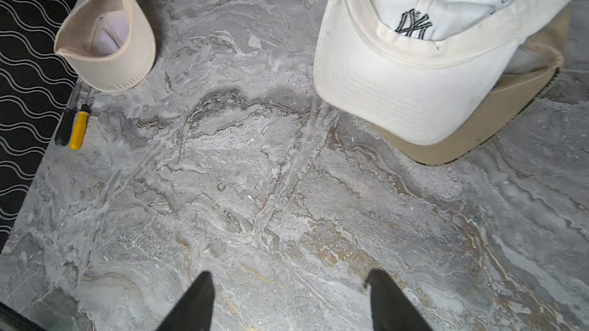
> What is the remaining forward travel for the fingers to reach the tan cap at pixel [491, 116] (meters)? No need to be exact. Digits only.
0.17
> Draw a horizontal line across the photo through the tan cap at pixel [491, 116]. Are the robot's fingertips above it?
no
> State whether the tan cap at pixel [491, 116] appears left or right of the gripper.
right
